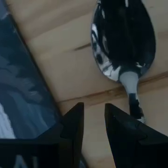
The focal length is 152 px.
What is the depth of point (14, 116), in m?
0.132
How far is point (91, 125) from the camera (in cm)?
12.2
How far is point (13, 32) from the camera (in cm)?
12.0
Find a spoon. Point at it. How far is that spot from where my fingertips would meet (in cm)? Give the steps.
Where the fingertips would meet: at (97, 111), depth ≈ 11.0 cm
Spoon: at (124, 39), depth ≈ 9.5 cm
Ahead = object depth − fingertip depth = 9.5 − 11.0 = -1.5 cm
Right of the fingertips ≈ 1.6 cm
Down from the fingertips ≈ -4.8 cm
Total distance = √(ahead² + right² + down²) = √((-1.5)² + 1.6² + (-4.8)²) = 5.3 cm
